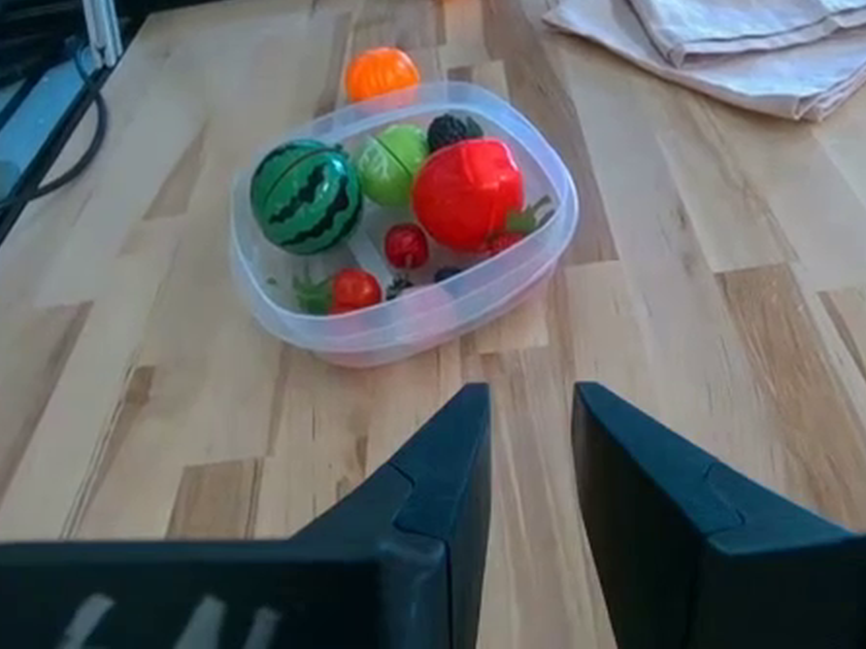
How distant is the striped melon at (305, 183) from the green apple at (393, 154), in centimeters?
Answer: 4.9 centimeters.
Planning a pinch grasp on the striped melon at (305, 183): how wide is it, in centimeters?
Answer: 5.2 centimeters.
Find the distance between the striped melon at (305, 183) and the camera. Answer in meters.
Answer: 0.306 meters.
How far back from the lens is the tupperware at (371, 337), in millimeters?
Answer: 266 millimeters.
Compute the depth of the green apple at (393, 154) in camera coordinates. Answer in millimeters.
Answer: 328 millimeters.
